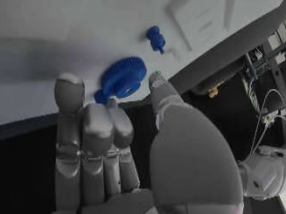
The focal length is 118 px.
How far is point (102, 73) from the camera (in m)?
0.123
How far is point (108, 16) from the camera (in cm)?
6.5
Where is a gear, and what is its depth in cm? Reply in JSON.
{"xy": [122, 77], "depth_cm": 12.8}
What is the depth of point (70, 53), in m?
0.075
